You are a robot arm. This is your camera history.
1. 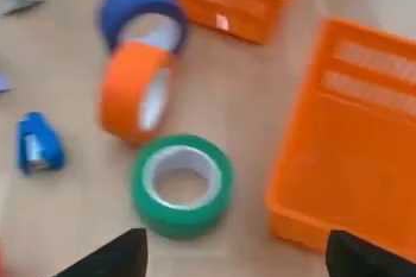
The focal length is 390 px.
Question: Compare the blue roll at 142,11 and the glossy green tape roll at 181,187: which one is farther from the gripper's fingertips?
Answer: blue roll

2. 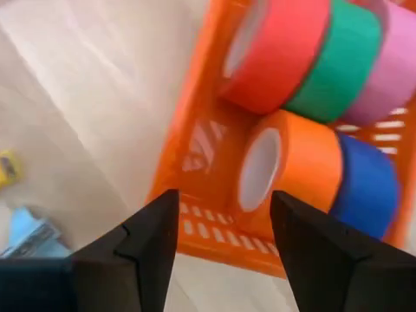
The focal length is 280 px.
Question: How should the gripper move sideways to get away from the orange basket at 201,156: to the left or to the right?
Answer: right

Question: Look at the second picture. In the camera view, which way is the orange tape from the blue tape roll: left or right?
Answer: left

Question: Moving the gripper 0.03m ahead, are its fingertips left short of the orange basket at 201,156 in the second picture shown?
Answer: Yes.

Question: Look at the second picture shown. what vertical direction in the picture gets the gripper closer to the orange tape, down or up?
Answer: up

